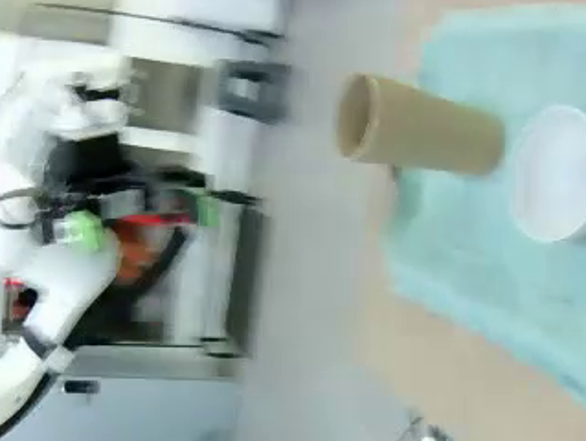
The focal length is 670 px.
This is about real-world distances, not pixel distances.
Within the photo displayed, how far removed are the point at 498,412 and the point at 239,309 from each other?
356.1 cm

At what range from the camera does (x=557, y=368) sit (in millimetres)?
548

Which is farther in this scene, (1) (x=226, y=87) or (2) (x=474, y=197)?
(1) (x=226, y=87)

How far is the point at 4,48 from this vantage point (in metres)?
3.532

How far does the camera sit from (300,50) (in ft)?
11.755

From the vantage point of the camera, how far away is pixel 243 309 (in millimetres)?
4117

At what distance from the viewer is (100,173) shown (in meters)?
0.546

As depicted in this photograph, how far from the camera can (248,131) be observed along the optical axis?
408.8cm

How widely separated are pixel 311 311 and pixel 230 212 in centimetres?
116.6

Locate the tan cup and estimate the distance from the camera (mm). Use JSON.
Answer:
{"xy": [417, 129], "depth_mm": 617}

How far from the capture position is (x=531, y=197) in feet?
1.855

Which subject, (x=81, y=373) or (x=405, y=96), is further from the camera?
(x=81, y=373)

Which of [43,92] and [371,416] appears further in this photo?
[371,416]

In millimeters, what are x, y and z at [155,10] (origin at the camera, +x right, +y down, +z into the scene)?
(-810, -1260, 3785)

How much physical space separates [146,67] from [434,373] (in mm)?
3437

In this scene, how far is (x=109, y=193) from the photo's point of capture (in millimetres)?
535

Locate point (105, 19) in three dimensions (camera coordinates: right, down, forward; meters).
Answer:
(-1.086, -1.197, 3.701)

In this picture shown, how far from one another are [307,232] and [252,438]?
4.501 feet
